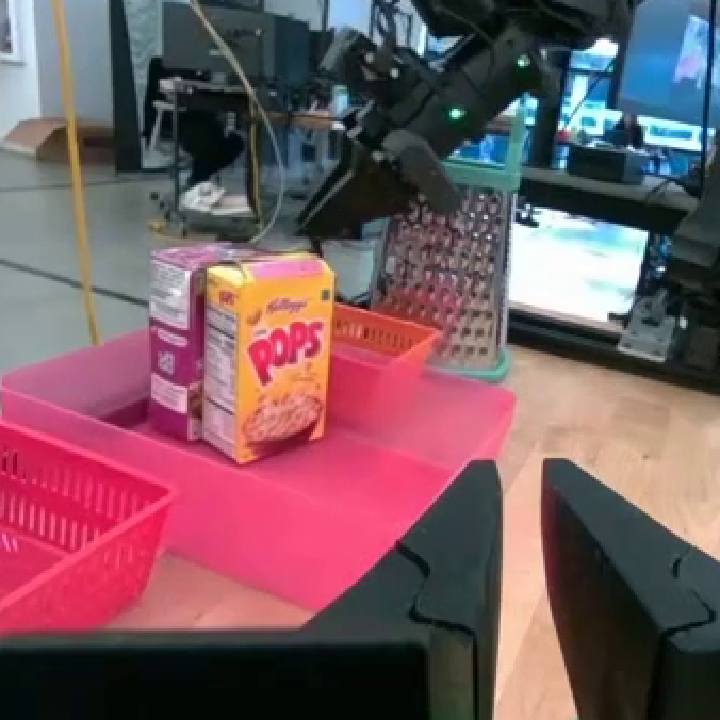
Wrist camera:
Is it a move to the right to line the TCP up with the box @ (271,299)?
Nope

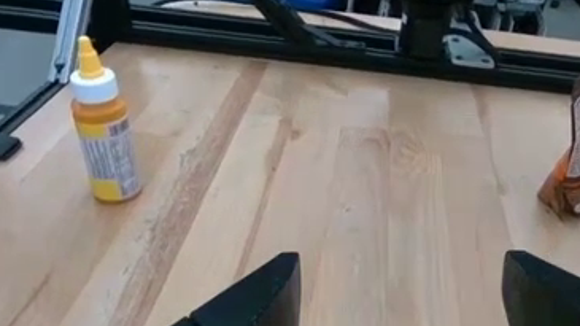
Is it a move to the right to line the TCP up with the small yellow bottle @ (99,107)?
Nope

